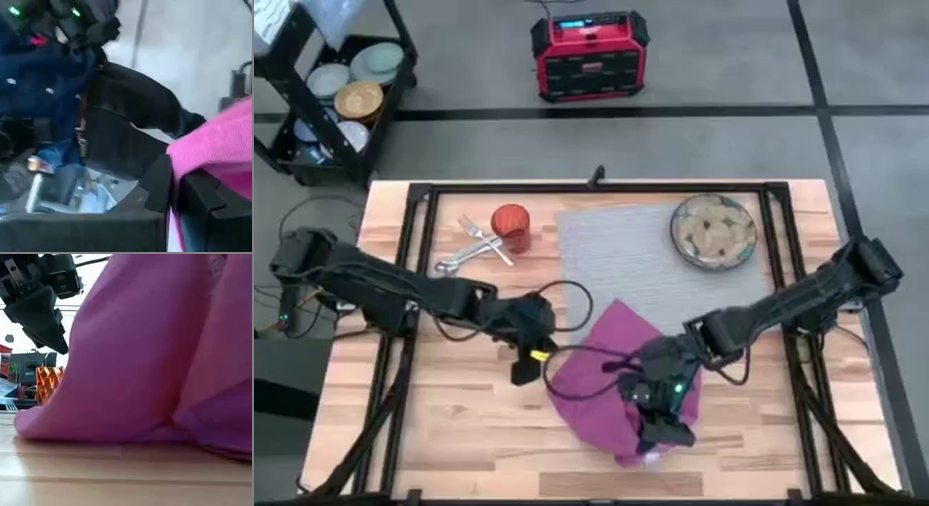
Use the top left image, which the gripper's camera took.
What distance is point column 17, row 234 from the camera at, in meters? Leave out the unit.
0.037
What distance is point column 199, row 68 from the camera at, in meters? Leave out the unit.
1.482
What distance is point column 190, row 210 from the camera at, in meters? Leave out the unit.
0.077
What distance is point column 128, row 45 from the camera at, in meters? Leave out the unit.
2.562
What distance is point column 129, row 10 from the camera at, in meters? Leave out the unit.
2.696
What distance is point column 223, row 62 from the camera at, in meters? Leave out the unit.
1.320
